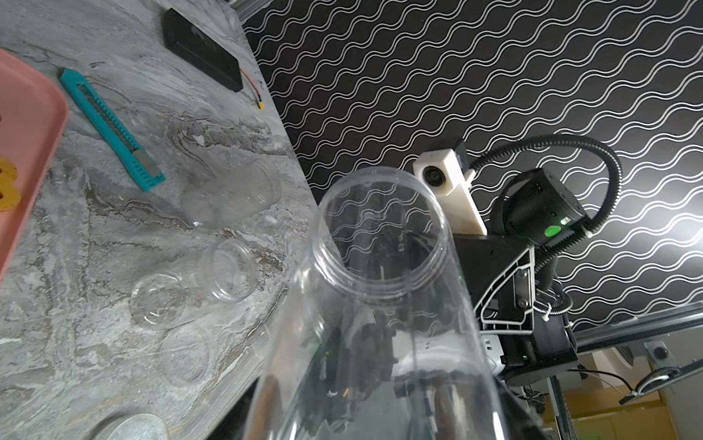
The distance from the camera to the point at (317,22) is 773 millimetres.
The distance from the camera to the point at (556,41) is 604 millimetres.
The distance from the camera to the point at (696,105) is 540 millimetres.
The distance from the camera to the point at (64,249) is 323 millimetres.
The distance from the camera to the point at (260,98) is 739 millimetres.
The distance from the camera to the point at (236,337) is 460 millimetres.
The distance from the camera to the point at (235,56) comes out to 710 millimetres.
